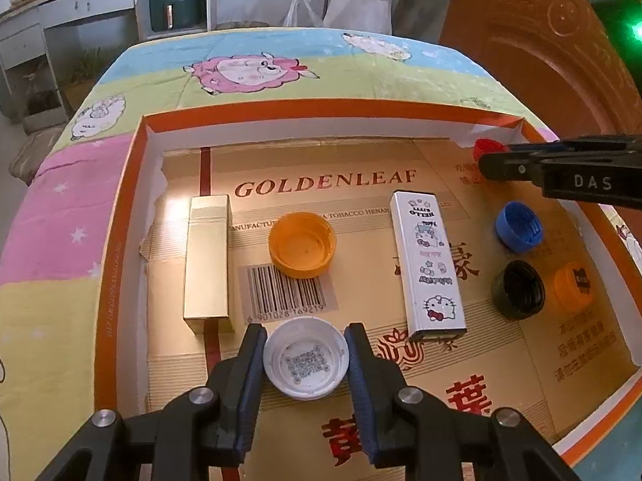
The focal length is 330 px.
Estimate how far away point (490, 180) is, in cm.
20.5
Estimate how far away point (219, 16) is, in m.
1.418
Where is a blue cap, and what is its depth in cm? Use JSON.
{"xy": [519, 228], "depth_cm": 16.6}
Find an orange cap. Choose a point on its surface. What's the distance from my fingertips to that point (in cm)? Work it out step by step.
Where the fingertips would meet: pixel (306, 333), depth: about 13.1 cm
Orange cap: pixel (303, 240), depth: about 14.7 cm
Forward = object depth - fingertip depth = 14.7 - 13.1 = 1.6 cm
Right of the fingertips: about -0.2 cm
Down from the fingertips: about -3.8 cm
Straight-line distance = sqrt(forward^2 + right^2 + down^2) = sqrt(1.6^2 + (-0.2)^2 + (-3.8)^2) = 4.1 cm
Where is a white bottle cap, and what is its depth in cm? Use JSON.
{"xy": [305, 353], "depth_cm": 11.6}
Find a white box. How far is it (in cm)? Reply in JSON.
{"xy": [430, 286], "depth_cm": 13.4}
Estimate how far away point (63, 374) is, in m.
0.107
